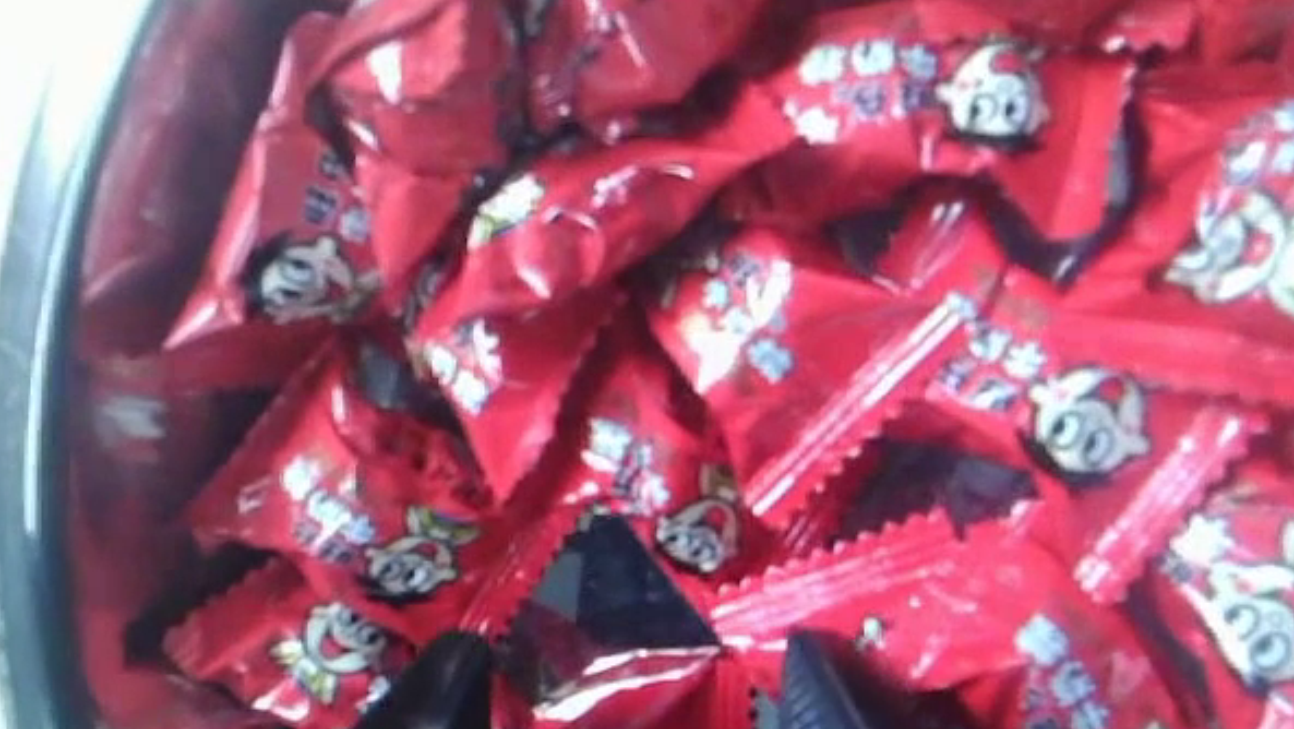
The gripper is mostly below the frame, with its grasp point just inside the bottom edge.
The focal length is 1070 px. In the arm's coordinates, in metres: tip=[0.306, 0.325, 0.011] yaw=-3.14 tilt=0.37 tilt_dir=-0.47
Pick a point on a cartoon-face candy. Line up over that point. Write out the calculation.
Cartoon-face candy: at (1249, 247)
Spot straight below the gripper: (673, 657)
Offset right in the picture: about 0.056 m
Offset up in the picture: about 0.052 m
Picture right, in the arm's axes = (cos(yaw), sin(yaw)) = (cos(-3.14), sin(-3.14)) = (-1.000, -0.002)
Picture up, in the arm's axes = (-sin(yaw), cos(yaw)) = (0.002, -1.000)
Move = offset right * picture right + offset up * picture up = 0.056 * (-1.000, -0.002) + 0.052 * (0.002, -1.000) = (-0.056, -0.052) m
Goal = tip + move = (0.306, 0.325) + (-0.056, -0.052) = (0.250, 0.273) m
Length of the move = sqrt((-0.056)^2 + (-0.052)^2) = 0.076 m
Lined up already (within 0.02 m)? 0.076 >= 0.02, so no
